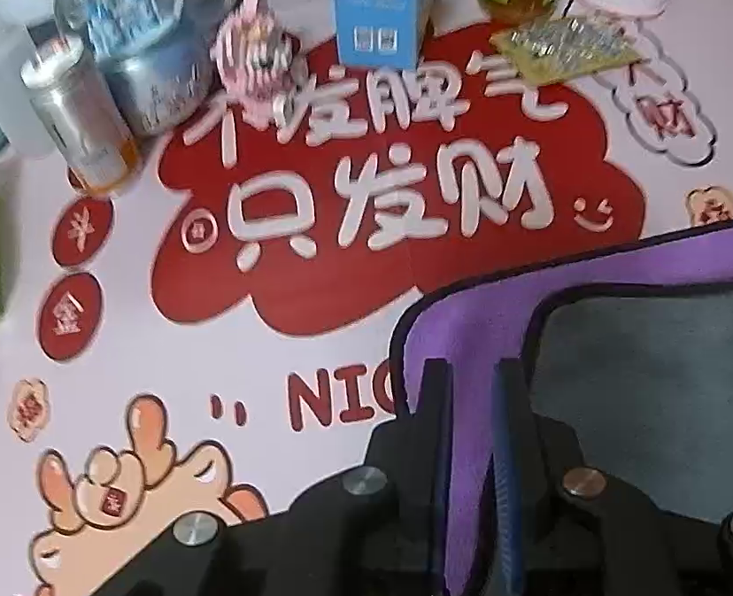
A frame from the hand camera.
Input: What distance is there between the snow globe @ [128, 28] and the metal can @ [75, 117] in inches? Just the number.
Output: 3.2
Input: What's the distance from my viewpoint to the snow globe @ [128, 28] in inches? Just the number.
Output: 12.9
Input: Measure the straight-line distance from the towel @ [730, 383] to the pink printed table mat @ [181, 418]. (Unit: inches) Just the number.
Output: 12.0
